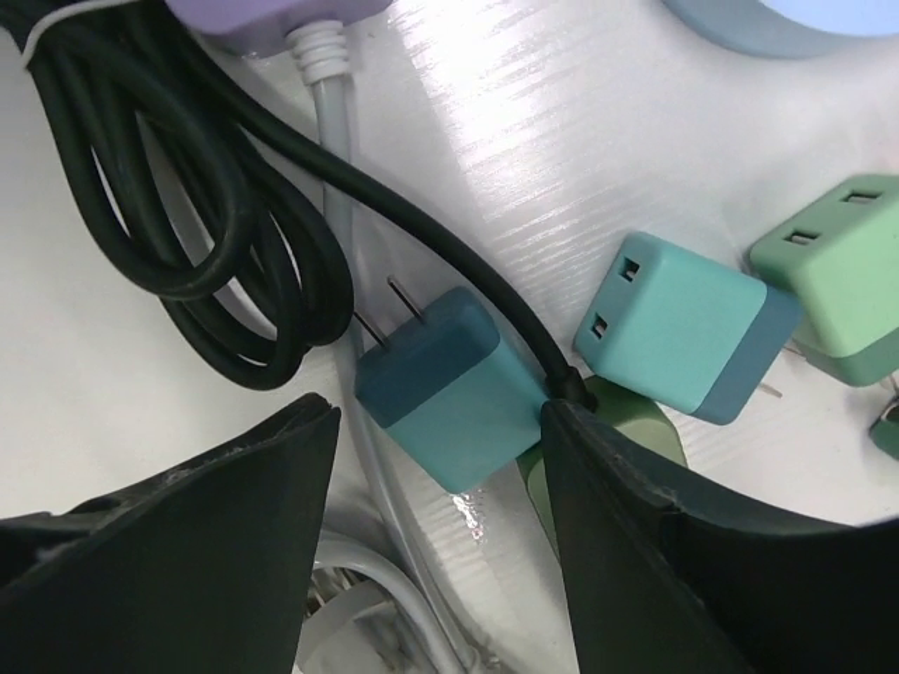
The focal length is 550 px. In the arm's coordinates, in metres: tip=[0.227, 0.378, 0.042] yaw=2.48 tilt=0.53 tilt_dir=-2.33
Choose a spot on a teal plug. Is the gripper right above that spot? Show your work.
Teal plug: pixel (451, 392)
Where the gripper would land: (436, 401)
Offset right in the picture ≈ 0.003 m
Offset up in the picture ≈ 0.004 m
Picture right, in the arm's axes = (cos(yaw), sin(yaw)) = (cos(2.48), sin(2.48)) = (-0.789, 0.614)
Picture up, in the arm's axes = (-sin(yaw), cos(yaw)) = (-0.614, -0.789)
Move = offset right · picture right + offset up · picture up = 0.003 · (-0.789, 0.614) + 0.004 · (-0.614, -0.789) = (-0.005, -0.001) m
Goal = tip + move = (0.227, 0.378) + (-0.005, -0.001) = (0.222, 0.377) m
Length of the move = √((-0.005)² + (-0.001)²) = 0.005 m
Lined up (within 0.02 m)? 0.005 < 0.02, so yes
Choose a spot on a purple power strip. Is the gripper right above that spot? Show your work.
Purple power strip: pixel (245, 27)
Where the gripper would land: (436, 401)
Offset right in the picture ≈ -0.040 m
Offset up in the picture ≈ 0.088 m
Picture right, in the arm's axes = (cos(yaw), sin(yaw)) = (cos(2.48), sin(2.48)) = (-0.789, 0.614)
Picture up, in the arm's axes = (-sin(yaw), cos(yaw)) = (-0.614, -0.789)
Move = offset right · picture right + offset up · picture up = -0.040 · (-0.789, 0.614) + 0.088 · (-0.614, -0.789) = (-0.022, -0.094) m
Goal = tip + move = (0.227, 0.378) + (-0.022, -0.094) = (0.205, 0.284) m
Length of the move = √((-0.022)² + (-0.094)²) = 0.097 m
Lined up (within 0.02 m)? 0.097 ≥ 0.02, so no
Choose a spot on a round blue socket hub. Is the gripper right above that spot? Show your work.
Round blue socket hub: pixel (781, 28)
Where the gripper would land: (436, 401)
Offset right in the picture ≈ 0.077 m
Offset up in the picture ≈ 0.092 m
Picture right, in the arm's axes = (cos(yaw), sin(yaw)) = (cos(2.48), sin(2.48)) = (-0.789, 0.614)
Picture up, in the arm's axes = (-sin(yaw), cos(yaw)) = (-0.614, -0.789)
Move = offset right · picture right + offset up · picture up = 0.077 · (-0.789, 0.614) + 0.092 · (-0.614, -0.789) = (-0.117, -0.025) m
Goal = tip + move = (0.227, 0.378) + (-0.117, -0.025) = (0.110, 0.353) m
Length of the move = √((-0.117)² + (-0.025)²) = 0.120 m
Lined up (within 0.02 m)? 0.120 ≥ 0.02, so no
